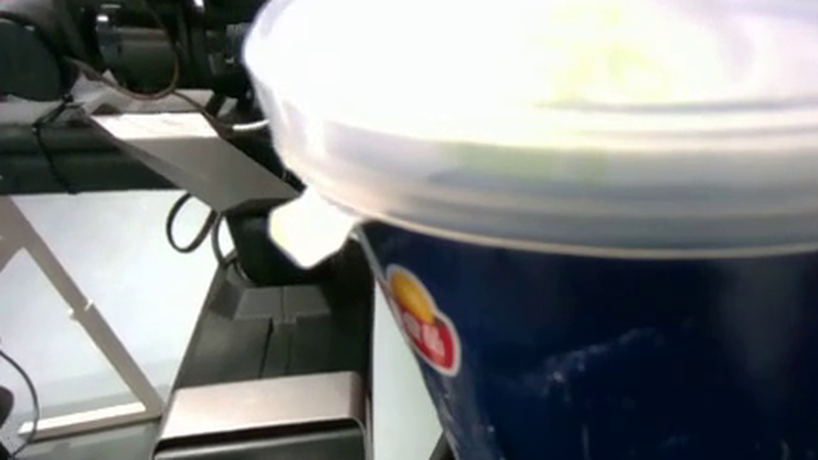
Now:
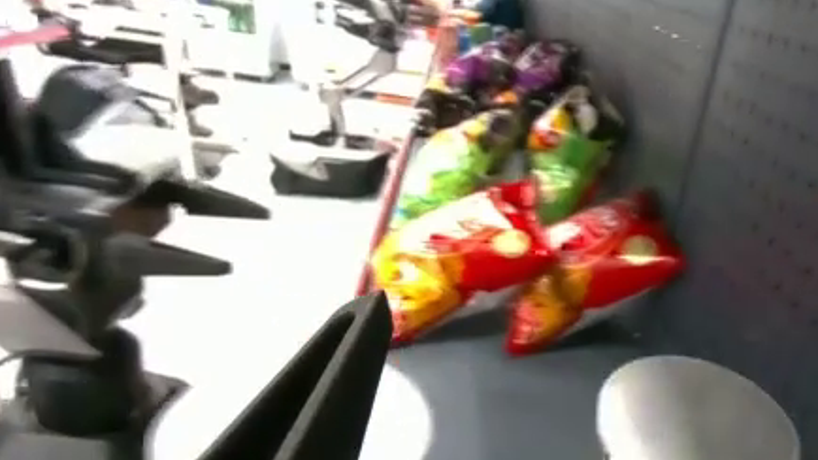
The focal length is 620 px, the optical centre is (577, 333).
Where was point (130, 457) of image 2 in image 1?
[342, 295]
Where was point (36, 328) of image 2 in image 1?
[243, 180]
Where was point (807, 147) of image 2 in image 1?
out of view
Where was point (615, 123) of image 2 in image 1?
out of view
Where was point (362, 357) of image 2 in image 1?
on the gripper
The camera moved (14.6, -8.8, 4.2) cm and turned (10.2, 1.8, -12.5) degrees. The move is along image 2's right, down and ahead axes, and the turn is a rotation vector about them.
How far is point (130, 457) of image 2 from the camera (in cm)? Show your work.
Same point in image 1: (342, 295)
Lens distortion: small
Without the rotation = (342, 295) rotated by (-10.2, -1.8, 12.5) degrees = (322, 352)
Disparity in x = 322 - 130 = 192 px
Pixels from centre = 322 - 577 = -255 px
Depth = (focal length × move right - pixels from centre × move ahead) / disparity = (620 × 14.6 - (-255) × 4.2) / 192 = (9052 - (-1071)) / 192 = 10123 / 192 = 52.7 cm
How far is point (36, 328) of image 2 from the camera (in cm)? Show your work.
Same point in image 1: (243, 180)
Lens distortion: small
Without the rotation = (243, 180) rotated by (-10.2, -1.8, 12.5) degrees = (259, 222)
Disparity in x = 259 - 36 = 223 px
Pixels from centre = 259 - 577 = -318 px
Depth = (focal length × move right - pixels from centre × move ahead) / disparity = (620 × 14.6 - (-318) × 4.2) / 223 = (9052 - (-1335.6)) / 223 = 10387.6 / 223 = 46.6 cm
